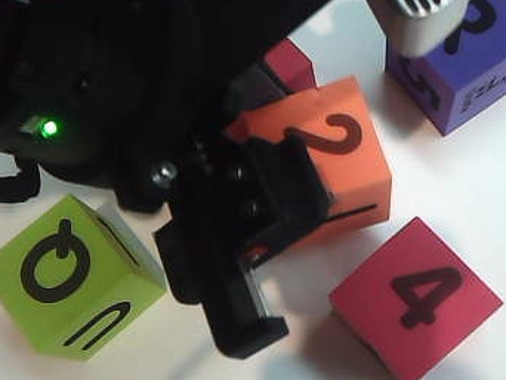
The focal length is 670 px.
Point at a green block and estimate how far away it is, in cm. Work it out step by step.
Pixel: (74, 277)
Edge pixels: (31, 225), (118, 332)
Size in the image = sqrt((118 - 31)^2 + (332 - 225)^2) = 138 px
Real size ≈ 6.5 cm
Distance = focal length * real size / size in the image = 670 * 6.5 / 138 = 31.6 cm
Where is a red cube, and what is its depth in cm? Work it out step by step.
Pixel: (413, 300)
Edge pixels: (367, 342), (460, 258)
Size in the image = sqrt((460 - 367)^2 + (342 - 258)^2) = 125 px
Real size ≈ 5.2 cm
Distance = focal length * real size / size in the image = 670 * 5.2 / 125 = 27.9 cm
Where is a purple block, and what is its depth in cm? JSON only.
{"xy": [481, 62], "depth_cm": 29.9}
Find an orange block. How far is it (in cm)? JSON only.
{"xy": [327, 116], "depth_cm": 28.3}
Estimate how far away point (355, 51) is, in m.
0.36
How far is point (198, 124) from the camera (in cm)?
19.1
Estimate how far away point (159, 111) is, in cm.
17.6
